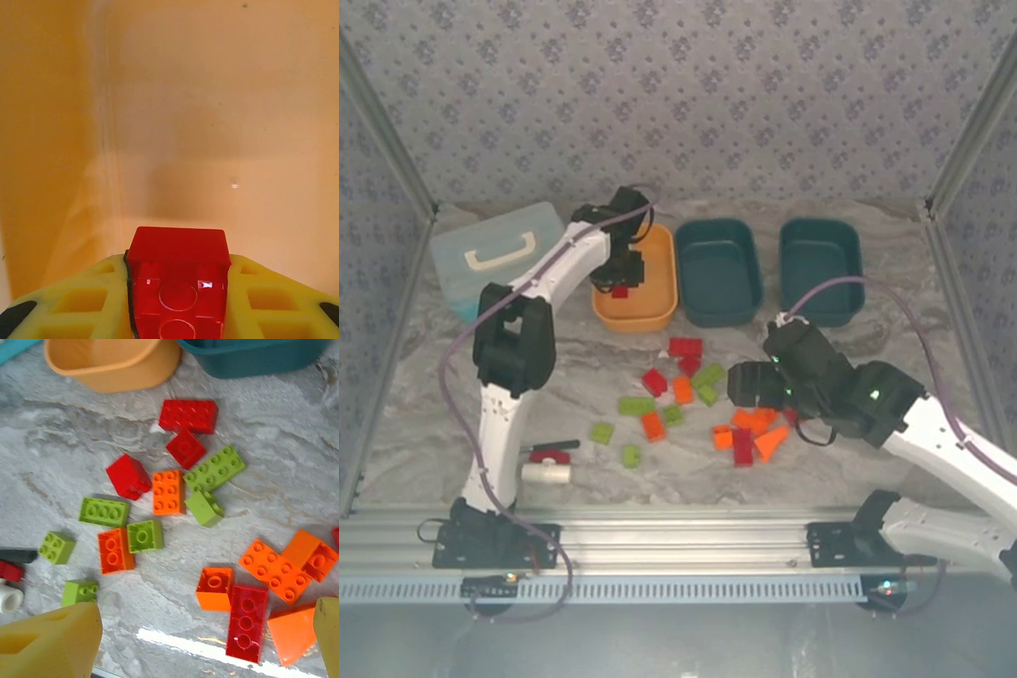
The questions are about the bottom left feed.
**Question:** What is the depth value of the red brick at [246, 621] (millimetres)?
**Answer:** 252 millimetres.

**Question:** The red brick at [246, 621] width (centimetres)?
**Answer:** 3 centimetres.

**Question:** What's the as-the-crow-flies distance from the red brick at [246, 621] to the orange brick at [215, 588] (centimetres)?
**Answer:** 4 centimetres.

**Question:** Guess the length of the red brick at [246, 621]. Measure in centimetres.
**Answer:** 7 centimetres.

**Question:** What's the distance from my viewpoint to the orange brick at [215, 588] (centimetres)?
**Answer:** 26 centimetres.

